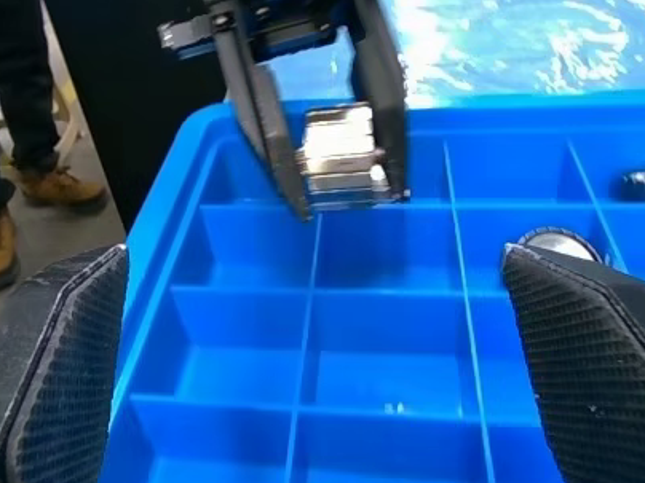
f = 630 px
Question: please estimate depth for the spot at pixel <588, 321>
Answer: About 8.4 cm

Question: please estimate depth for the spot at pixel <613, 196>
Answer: About 29.6 cm

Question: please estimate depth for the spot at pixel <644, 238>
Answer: About 25.9 cm

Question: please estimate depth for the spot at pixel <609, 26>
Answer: About 47.1 cm

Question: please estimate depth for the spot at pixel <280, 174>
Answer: About 20.1 cm

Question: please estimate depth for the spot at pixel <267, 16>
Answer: About 21.4 cm

